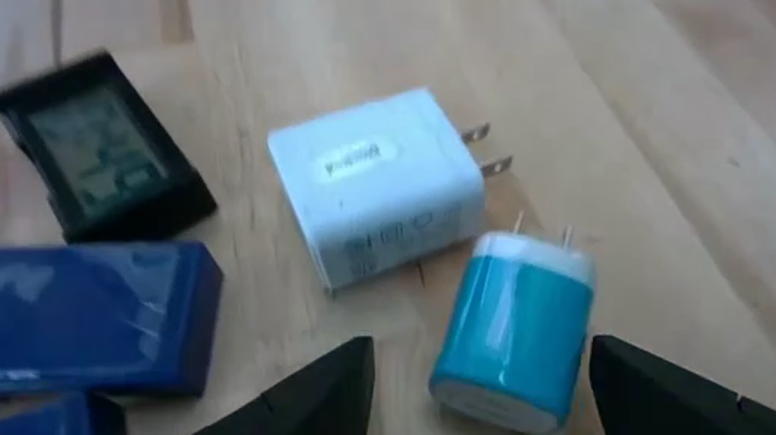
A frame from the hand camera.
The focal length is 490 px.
If this shot were displayed mirrored, like a selfie preview, is the white charger on the right or left of the teal plug?
(a) right
(b) left
a
With 12 o'clock as straight ahead, which is closer to the direction of the dark blue rectangle for a viewer at the camera looking where it looks: 3 o'clock or 9 o'clock?
(a) 3 o'clock
(b) 9 o'clock
b
To guide a person at the camera from the white charger to the dark blue rectangle, do I say go left or right?
(a) left
(b) right
a
Scanning the photo bottom row first and moving up, which gets encountered later, the teal plug or the white charger?
(a) the teal plug
(b) the white charger
b
